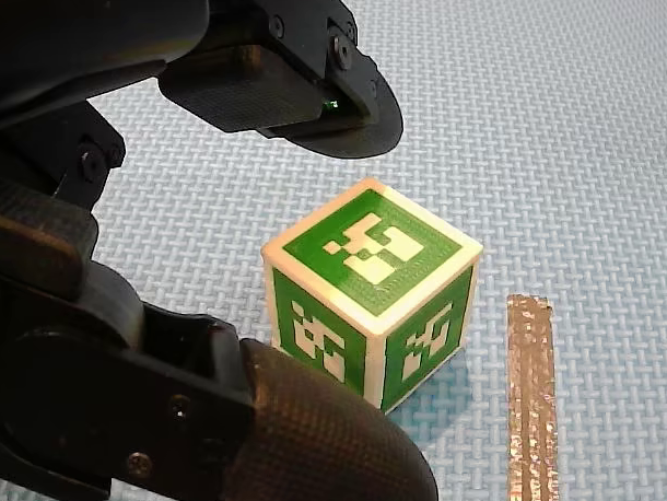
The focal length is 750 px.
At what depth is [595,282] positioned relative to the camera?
187 millimetres

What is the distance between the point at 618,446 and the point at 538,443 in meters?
0.020

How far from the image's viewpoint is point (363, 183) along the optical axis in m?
0.167

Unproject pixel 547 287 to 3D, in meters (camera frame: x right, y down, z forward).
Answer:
(0.057, 0.009, 0.187)

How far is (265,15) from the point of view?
0.110 metres

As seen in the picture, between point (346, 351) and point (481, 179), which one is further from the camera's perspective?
point (481, 179)

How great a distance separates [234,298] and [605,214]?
11.2cm

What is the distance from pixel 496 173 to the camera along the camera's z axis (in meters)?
0.222

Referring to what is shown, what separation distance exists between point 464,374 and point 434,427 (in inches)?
0.64

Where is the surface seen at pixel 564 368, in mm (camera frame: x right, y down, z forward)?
(56, 28, 167)

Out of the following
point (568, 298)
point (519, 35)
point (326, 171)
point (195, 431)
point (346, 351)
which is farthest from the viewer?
point (519, 35)

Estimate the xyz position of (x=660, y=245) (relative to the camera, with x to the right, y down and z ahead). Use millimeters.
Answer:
(98, -3, 197)

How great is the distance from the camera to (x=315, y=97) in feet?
0.427

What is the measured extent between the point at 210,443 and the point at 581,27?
28.2 centimetres

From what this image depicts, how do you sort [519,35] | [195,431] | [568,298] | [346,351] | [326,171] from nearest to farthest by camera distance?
[195,431] → [346,351] → [568,298] → [326,171] → [519,35]

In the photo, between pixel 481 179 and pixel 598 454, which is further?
pixel 481 179

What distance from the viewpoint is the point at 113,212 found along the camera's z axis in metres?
0.214

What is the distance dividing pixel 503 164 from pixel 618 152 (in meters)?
0.045

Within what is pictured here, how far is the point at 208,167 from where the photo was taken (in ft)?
0.749

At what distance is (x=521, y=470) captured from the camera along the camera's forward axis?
0.486ft

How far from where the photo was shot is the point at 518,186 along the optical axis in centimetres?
21.7

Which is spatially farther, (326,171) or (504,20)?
(504,20)
